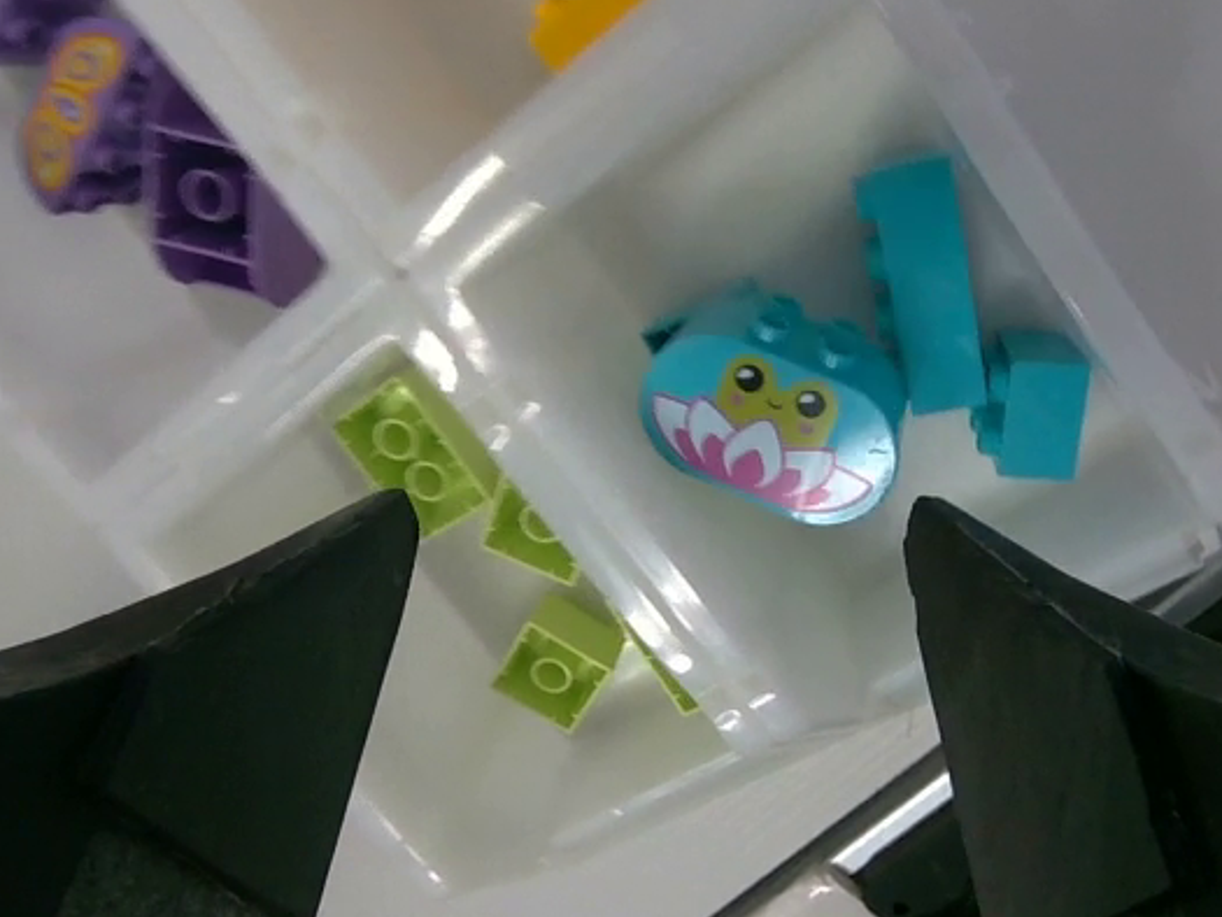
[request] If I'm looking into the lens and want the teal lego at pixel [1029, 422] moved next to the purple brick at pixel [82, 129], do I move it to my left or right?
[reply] right
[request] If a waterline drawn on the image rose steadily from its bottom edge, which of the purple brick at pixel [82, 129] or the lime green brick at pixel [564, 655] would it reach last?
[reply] the purple brick
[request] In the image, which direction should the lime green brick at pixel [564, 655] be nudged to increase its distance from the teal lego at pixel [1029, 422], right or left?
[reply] left
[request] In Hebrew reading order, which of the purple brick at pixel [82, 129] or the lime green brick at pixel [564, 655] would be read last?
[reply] the purple brick
